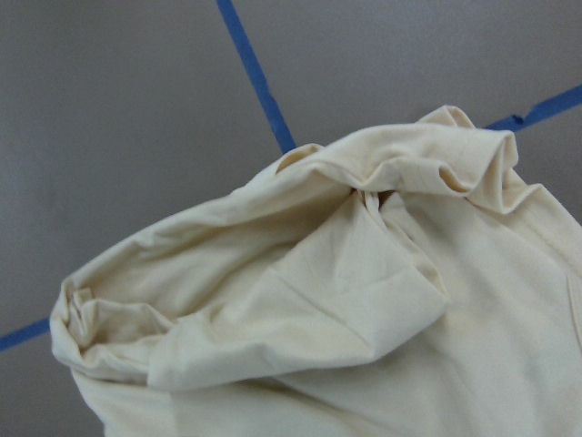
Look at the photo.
The surface at (427, 381) has a depth from the camera of 8.3 in.
The surface at (560, 177) has a depth from the camera of 9.1 in.
The surface at (229, 16) has a depth from the camera of 11.3 in.
The surface at (112, 192) has a depth from the camera of 11.7 in.
The surface at (63, 365) has a depth from the camera of 11.6 in.
The surface at (19, 420) has a depth from the camera of 11.7 in.
